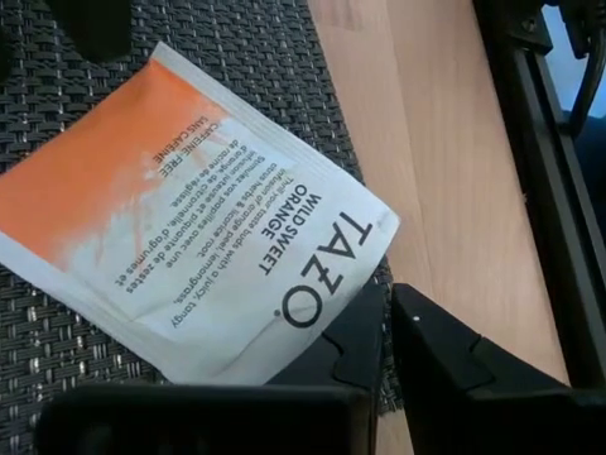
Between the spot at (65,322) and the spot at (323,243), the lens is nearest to the spot at (65,322).
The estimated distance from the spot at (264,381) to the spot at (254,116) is 7 cm.
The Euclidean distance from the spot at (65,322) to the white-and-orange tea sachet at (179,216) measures 3 cm.
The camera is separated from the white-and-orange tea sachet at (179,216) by 10 cm.
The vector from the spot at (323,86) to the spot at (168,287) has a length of 8 cm.
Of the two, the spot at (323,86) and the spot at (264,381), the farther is the spot at (323,86).
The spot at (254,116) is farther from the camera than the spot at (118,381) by 3 cm.
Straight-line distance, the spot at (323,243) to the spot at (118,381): 5 cm.
